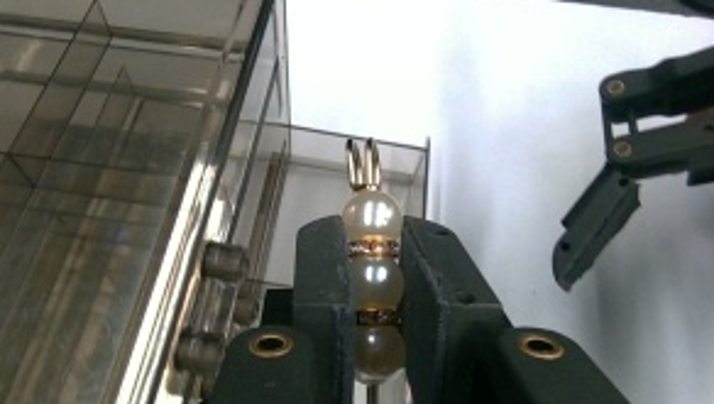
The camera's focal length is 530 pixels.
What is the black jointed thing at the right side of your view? It looks like part of another robot gripper, with a black finger.
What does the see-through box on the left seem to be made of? Clear plastic, probably acrylic
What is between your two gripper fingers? An ornament with a stack of pearly beads and gold-coloured trim is between them.
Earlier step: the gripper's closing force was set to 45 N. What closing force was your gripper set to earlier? 45 N
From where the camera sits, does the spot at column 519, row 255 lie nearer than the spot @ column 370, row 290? nope
